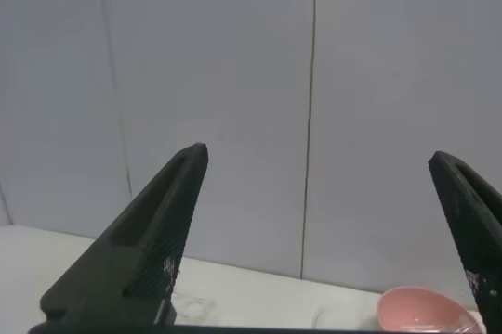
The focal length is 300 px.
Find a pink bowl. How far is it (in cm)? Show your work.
Location: (422, 314)
Edges: (376, 308), (466, 310)
Span in the image = sqrt((466 - 376)**2 + (310 - 308)**2) = 90 px
Real span ~ 13.8 cm
Depth = focal length * real span / span in the image = 300 * 13.8 / 90 = 46.0 cm
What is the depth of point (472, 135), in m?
0.47
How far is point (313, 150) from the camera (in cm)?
54.3
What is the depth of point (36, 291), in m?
0.58
